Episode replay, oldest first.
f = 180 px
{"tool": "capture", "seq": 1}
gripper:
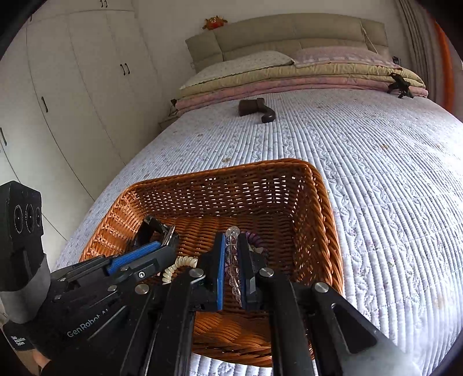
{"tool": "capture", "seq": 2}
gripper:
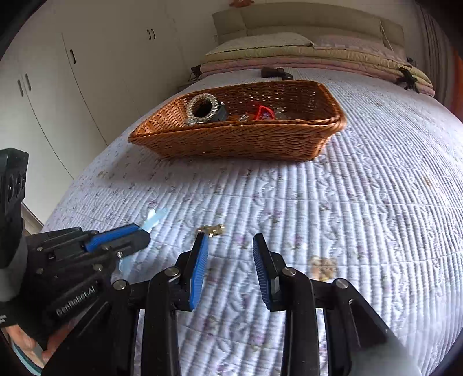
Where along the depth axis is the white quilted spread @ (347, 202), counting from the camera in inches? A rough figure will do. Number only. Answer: 6
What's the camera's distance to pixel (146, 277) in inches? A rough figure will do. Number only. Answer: 5
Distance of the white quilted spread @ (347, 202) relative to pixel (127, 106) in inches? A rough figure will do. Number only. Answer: 59
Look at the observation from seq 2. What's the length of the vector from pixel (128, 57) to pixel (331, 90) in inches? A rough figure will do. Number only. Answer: 59
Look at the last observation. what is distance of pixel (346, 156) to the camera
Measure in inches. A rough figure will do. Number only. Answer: 8
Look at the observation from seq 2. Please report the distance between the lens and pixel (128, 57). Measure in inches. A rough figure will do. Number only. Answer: 37
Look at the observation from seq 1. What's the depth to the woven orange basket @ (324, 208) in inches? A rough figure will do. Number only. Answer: 5
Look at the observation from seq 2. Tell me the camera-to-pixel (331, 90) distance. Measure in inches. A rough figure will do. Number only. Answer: 16
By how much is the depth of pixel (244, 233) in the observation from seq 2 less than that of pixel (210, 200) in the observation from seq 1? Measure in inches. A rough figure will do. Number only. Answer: 3
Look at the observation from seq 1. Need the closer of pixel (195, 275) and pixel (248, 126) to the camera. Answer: pixel (195, 275)
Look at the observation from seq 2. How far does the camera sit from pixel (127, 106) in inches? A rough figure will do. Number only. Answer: 44
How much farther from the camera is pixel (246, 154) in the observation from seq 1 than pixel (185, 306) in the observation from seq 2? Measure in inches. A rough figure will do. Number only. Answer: 12
